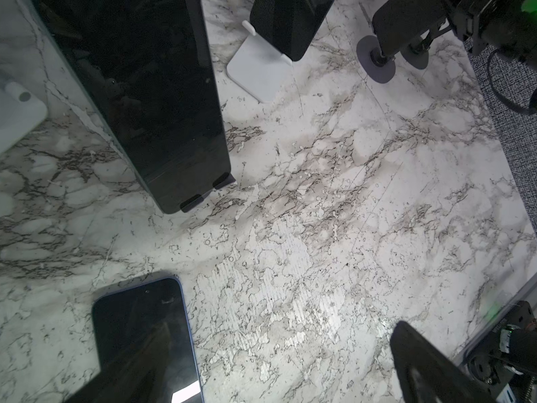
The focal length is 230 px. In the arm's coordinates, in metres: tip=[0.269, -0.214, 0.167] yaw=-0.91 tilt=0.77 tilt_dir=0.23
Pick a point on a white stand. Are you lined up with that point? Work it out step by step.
White stand: at (259, 66)
Going straight down, the gripper lands at: (220, 291)
Error right in the image ≈ 0.036 m
Error up in the image ≈ 0.262 m
Image right, in the arm's axes = (cos(yaw), sin(yaw)) = (cos(-0.91), sin(-0.91)) = (0.614, -0.790)
Image up, in the arm's axes = (-sin(yaw), cos(yaw)) = (0.790, 0.614)
Move = error right × image right + error up × image up = 0.036 × (0.614, -0.790) + 0.262 × (0.790, 0.614) = (0.229, 0.132) m
Target = tip + move = (0.269, -0.214) + (0.229, 0.132) = (0.498, -0.082) m
Distance to move = √(0.229² + 0.132²) = 0.264 m
Lined up (within 0.02 m)? 0.264 ≥ 0.02, so no
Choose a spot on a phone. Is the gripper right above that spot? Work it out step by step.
Phone: at (286, 21)
Going straight down, the gripper lands at: (220, 291)
Error right in the image ≈ 0.046 m
Error up in the image ≈ 0.267 m
Image right, in the arm's axes = (cos(yaw), sin(yaw)) = (cos(-0.91), sin(-0.91)) = (0.614, -0.790)
Image up, in the arm's axes = (-sin(yaw), cos(yaw)) = (0.790, 0.614)
Move = error right × image right + error up × image up = 0.046 × (0.614, -0.790) + 0.267 × (0.790, 0.614) = (0.239, 0.128) m
Target = tip + move = (0.269, -0.214) + (0.239, 0.128) = (0.508, -0.086) m
Distance to move = √(0.239² + 0.128²) = 0.271 m
Lined up (within 0.02 m)? 0.271 ≥ 0.02, so no
